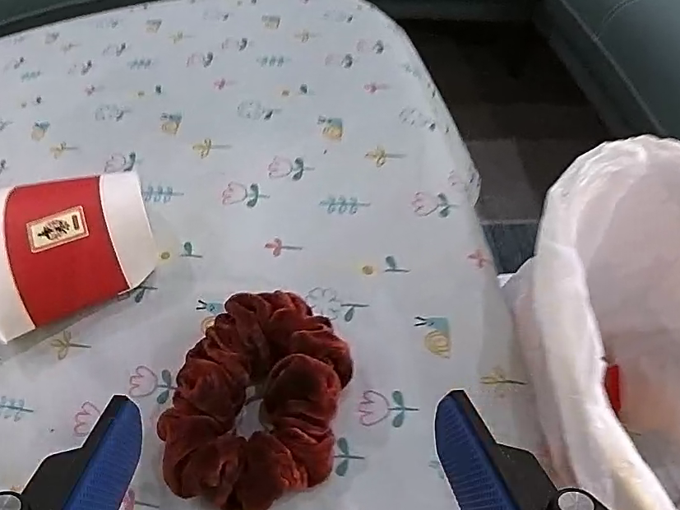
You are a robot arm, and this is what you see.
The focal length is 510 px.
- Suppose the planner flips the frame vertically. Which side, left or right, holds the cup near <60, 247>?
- Left.
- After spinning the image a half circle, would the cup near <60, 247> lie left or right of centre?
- Right.
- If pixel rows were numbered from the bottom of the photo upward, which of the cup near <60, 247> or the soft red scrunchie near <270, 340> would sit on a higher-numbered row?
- The cup.
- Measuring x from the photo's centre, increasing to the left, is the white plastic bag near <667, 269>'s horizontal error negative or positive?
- Negative.
